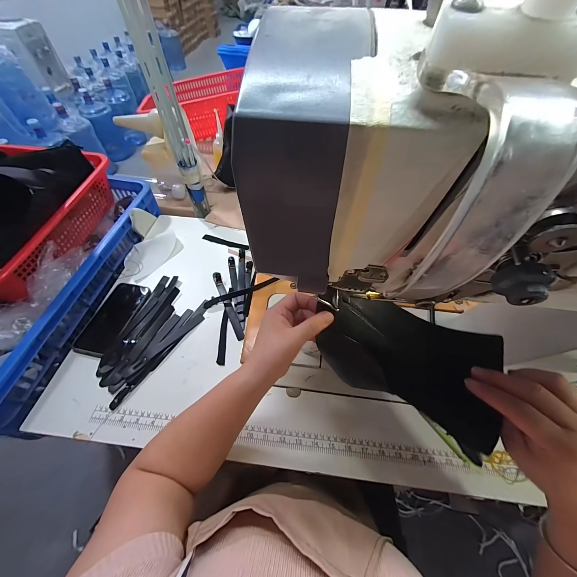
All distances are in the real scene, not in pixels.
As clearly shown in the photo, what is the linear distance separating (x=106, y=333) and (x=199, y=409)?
0.376 metres

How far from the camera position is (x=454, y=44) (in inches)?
3.07

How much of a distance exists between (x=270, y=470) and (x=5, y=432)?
0.447m

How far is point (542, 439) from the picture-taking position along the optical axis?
0.207 meters

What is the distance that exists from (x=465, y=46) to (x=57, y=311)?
61.1 centimetres

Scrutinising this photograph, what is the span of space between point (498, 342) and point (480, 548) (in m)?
1.025

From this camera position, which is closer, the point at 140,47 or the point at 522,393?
the point at 522,393

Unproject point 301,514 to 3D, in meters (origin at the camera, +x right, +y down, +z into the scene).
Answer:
(0.014, 0.238, 0.264)

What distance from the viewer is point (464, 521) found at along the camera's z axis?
853 millimetres

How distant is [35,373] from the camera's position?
0.436 meters

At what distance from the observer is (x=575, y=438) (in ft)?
0.638

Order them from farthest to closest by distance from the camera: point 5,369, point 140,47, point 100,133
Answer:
point 100,133
point 140,47
point 5,369

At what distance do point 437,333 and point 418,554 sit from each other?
0.986 meters

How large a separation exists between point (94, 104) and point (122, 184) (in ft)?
6.207

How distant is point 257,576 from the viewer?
0.202 meters

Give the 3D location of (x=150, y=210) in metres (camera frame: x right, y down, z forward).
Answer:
(-0.370, -0.208, 0.669)

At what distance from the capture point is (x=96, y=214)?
0.634 meters

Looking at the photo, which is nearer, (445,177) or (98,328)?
(445,177)

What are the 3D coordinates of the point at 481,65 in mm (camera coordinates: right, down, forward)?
(61, -70, 79)

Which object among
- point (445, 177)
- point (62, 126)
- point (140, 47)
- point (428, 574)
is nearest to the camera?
point (445, 177)

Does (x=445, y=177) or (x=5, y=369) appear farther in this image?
(x=5, y=369)

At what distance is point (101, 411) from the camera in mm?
403

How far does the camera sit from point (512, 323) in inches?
12.82
